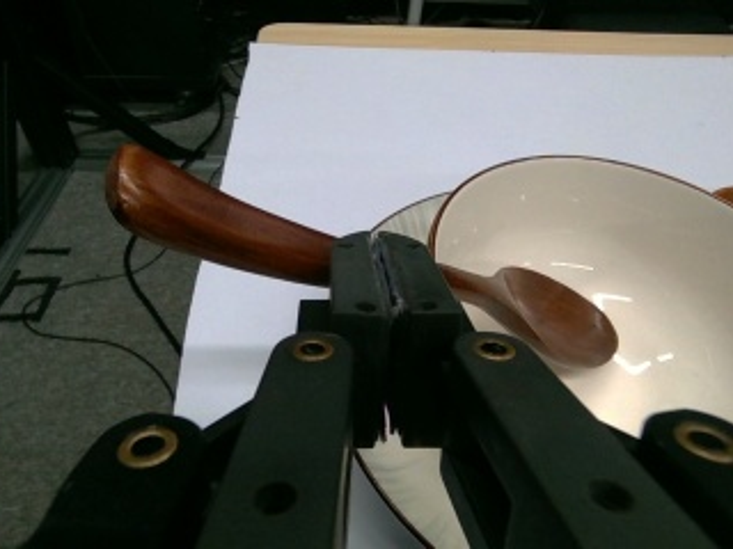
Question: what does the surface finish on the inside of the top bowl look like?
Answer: it's smooth and glossy, with bright light reflections on it.

Question: What's the distance to the surface at column 727, row 113 from the camera position? Answer in a sentence.
Answer: From the viewpoint of this photo, the surface at column 727, row 113 is 0.366 m away.

Question: From this vantage point, how far off is the surface at column 225, row 56? Answer in a sentence.
Answer: As far as I can tell, the surface at column 225, row 56 is 1.679 m from the camera.

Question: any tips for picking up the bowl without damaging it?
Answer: grip it gently by the rim and keep it level, since it looks like glazed ceramic that could chip.

Question: I wonder if the bowl at column 681, row 284 is further away from the camera than the surface at column 477, row 497.
Answer: Yep

Question: Is the surface at column 635, row 65 or the surface at column 617, row 223 the nearer one? Answer in a sentence.
Answer: Between the surface at column 635, row 65 and the surface at column 617, row 223, the lens is nearest to the surface at column 617, row 223.

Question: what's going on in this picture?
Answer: a black robotic gripper is holding a wooden spoon over a cream bowl on a white tabletop, with cables on the floor off to the side.

